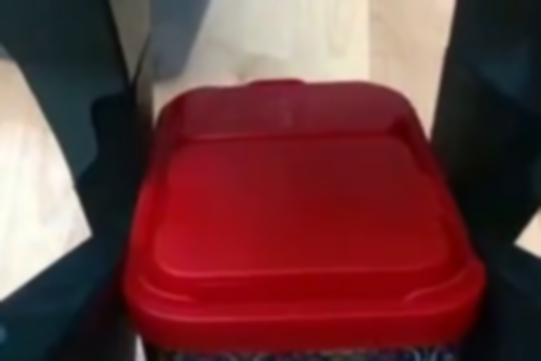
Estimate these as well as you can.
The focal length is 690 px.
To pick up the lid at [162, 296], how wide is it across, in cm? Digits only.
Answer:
4.3
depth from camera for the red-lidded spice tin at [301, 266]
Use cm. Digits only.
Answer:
8.4
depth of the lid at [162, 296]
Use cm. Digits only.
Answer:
8.5
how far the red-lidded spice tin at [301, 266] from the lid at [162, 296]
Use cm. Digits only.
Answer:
1.7
